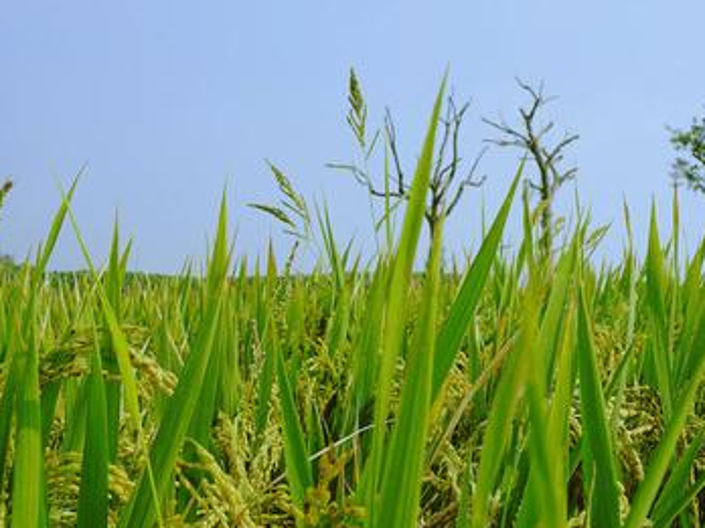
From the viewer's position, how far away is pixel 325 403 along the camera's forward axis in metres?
1.72

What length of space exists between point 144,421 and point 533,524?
677 millimetres

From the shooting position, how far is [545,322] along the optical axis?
1.02m

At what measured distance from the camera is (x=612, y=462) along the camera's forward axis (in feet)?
3.44

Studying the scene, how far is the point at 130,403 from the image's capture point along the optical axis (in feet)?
3.62

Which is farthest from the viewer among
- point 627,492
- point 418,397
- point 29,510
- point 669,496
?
point 627,492

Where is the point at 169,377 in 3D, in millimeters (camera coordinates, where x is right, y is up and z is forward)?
(-194, -121, 1162)

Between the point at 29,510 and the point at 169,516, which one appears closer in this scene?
the point at 29,510

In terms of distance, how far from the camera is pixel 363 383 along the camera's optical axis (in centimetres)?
153

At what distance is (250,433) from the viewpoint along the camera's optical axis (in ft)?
5.41

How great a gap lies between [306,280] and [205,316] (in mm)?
1660

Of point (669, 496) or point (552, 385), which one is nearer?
point (669, 496)

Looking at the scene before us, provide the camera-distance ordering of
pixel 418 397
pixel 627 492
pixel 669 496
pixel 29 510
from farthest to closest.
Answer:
1. pixel 627 492
2. pixel 669 496
3. pixel 29 510
4. pixel 418 397

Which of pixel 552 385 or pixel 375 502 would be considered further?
pixel 552 385

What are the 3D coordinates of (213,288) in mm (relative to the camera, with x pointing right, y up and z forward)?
(-181, -32, 1421)

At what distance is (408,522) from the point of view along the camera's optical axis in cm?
73

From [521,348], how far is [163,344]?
126cm

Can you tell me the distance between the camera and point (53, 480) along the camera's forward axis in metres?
1.24

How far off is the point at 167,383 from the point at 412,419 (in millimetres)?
545

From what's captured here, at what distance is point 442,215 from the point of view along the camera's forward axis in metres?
0.76

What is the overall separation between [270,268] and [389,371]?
132 cm

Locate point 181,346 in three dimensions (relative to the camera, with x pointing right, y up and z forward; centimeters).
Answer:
(-34, -16, 215)

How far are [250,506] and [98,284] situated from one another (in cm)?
30
